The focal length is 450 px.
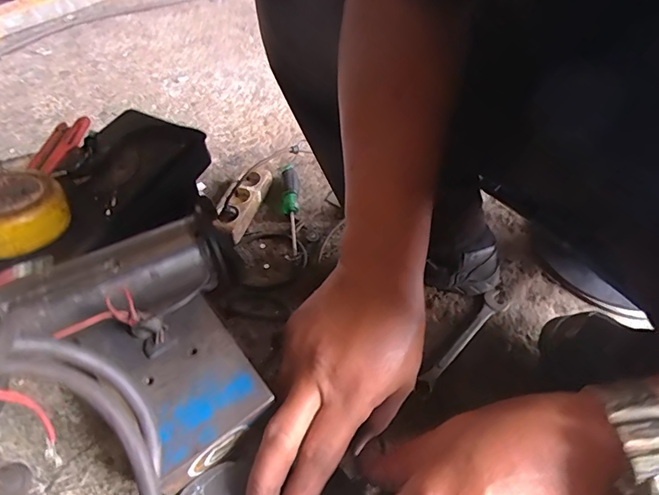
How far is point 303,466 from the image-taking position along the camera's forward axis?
0.859 feet

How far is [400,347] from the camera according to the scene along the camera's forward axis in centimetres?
28.5

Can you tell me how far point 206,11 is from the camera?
1.19 m

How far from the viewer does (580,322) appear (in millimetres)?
575

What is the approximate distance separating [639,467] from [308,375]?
16.4 centimetres

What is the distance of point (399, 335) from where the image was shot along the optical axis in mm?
287

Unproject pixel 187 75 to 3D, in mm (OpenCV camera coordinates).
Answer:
(-331, -402, 1033)

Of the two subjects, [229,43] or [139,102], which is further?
[229,43]

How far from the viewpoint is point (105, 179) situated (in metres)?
0.38

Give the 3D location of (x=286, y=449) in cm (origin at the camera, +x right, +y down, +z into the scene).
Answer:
(-2.5, 11.5, 25.9)

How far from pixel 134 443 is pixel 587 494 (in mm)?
199

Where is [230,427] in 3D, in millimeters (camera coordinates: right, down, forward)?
(-59, 105, 265)

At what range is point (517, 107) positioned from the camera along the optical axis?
0.56 meters

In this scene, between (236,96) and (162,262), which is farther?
(236,96)

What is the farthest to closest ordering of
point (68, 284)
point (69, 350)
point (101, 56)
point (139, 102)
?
point (101, 56) → point (139, 102) → point (68, 284) → point (69, 350)

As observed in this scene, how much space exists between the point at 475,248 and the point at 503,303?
13.9 cm

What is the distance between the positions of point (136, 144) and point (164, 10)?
3.274ft

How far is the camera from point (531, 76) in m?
0.55

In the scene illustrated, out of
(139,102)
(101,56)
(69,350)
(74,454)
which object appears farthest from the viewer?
(101,56)

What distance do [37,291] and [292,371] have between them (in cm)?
15.9

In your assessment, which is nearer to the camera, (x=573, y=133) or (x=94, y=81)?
(x=573, y=133)

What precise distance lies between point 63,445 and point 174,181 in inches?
8.73

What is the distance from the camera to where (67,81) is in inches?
39.72
